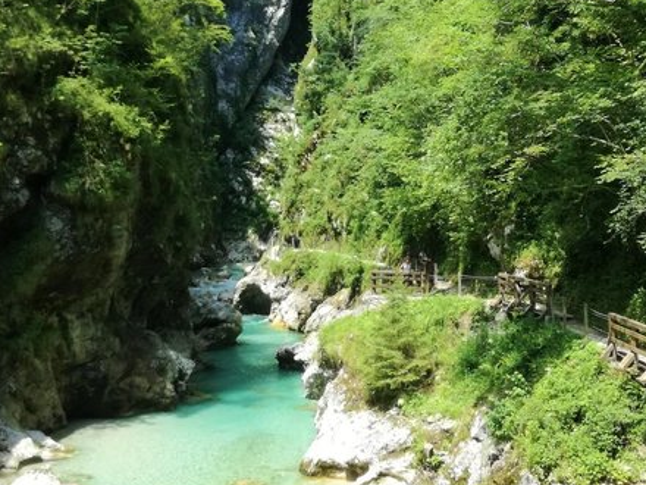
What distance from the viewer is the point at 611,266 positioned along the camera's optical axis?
677 inches

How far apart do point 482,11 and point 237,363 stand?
1707 cm

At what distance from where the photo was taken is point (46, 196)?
1928 centimetres

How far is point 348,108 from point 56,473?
29752 millimetres

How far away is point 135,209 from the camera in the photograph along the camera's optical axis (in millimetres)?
22294

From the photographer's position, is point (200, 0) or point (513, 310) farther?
point (200, 0)

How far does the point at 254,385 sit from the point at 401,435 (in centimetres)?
1035

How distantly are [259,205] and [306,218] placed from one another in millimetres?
13150

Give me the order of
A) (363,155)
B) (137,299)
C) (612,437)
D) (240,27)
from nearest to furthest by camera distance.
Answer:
1. (612,437)
2. (137,299)
3. (363,155)
4. (240,27)

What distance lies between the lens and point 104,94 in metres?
19.8

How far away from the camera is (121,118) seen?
1960 cm

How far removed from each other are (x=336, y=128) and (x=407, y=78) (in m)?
13.4

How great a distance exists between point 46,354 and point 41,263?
8.40ft

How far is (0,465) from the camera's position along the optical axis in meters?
16.1

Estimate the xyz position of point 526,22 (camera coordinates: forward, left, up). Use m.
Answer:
(16.62, -5.05, 5.45)

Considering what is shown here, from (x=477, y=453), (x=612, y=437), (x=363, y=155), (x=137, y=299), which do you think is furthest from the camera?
(x=363, y=155)

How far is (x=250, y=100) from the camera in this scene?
5692cm

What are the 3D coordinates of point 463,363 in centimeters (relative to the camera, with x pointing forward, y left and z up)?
(1624, -332, -284)

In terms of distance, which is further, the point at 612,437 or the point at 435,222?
the point at 435,222

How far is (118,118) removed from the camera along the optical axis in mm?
19575

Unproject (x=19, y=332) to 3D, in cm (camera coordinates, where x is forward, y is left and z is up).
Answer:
(1881, 794, -235)

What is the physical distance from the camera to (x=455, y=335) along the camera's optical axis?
17918mm

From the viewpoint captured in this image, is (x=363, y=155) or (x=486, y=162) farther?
(x=363, y=155)
